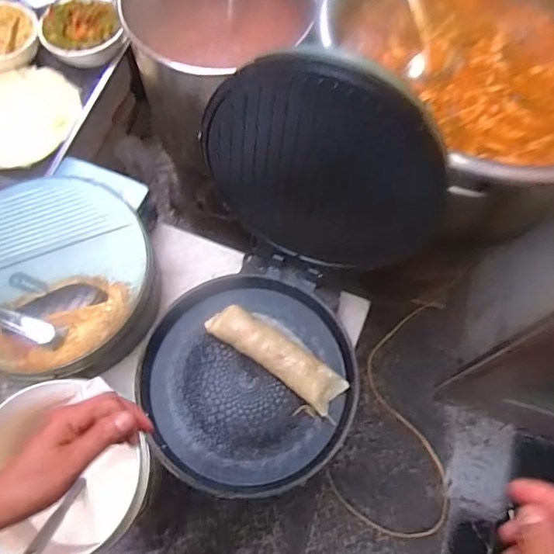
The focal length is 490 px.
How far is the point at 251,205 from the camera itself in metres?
0.76

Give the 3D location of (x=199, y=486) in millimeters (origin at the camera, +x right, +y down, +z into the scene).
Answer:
(-114, 305, 713)

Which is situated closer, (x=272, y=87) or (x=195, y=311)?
(x=272, y=87)

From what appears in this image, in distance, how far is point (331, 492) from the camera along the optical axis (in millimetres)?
1123

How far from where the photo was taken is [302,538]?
1098mm

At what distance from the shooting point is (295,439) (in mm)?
761

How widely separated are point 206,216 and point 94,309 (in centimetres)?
44.1

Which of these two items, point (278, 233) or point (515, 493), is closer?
point (515, 493)

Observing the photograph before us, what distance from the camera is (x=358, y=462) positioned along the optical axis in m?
1.15

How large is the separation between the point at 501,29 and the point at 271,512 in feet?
3.57

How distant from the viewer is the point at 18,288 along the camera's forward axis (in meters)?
0.78

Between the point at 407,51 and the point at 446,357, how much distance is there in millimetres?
756

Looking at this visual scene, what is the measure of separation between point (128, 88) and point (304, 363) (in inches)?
39.23

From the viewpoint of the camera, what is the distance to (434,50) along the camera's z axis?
0.82 meters

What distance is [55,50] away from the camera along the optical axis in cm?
108.9

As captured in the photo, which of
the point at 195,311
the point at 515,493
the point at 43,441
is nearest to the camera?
the point at 515,493

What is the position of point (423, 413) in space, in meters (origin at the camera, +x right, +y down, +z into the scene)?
(0.356, 0.333, 1.189)

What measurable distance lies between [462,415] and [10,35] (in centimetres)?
137.0

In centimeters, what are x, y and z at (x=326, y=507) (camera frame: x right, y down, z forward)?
(11.2, 52.4, 111.3)

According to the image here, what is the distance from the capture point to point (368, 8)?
2.860 feet

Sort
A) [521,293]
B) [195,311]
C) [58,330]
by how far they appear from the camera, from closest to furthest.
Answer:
[58,330] → [195,311] → [521,293]

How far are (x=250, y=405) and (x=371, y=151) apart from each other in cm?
42.9
